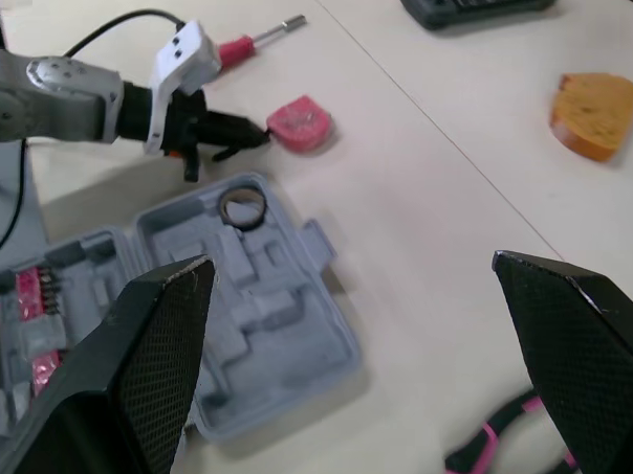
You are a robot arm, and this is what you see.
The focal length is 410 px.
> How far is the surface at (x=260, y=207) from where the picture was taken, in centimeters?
36 cm.
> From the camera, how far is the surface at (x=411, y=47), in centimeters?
50 cm.
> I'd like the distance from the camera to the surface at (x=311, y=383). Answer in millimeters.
279 mm.
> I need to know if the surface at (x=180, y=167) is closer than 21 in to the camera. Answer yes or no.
Yes.
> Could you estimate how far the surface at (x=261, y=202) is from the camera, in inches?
14 in.
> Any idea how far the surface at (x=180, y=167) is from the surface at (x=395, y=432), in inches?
12 in.
